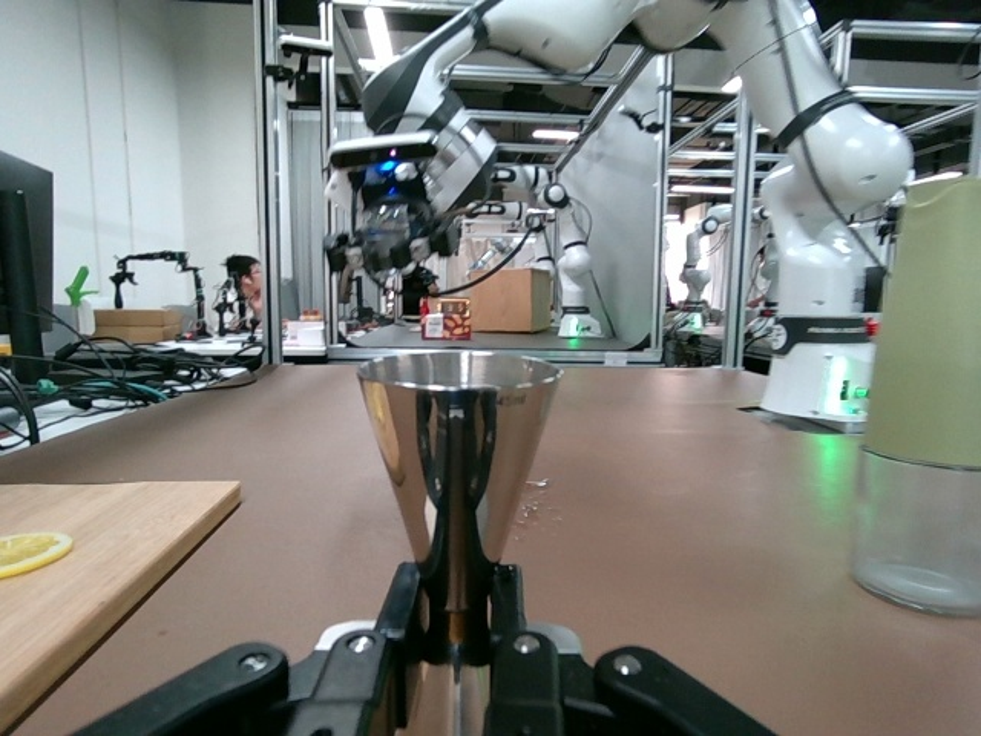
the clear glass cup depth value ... 327mm
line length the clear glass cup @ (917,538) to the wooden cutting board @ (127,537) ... 471mm
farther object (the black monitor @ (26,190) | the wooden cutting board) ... the black monitor
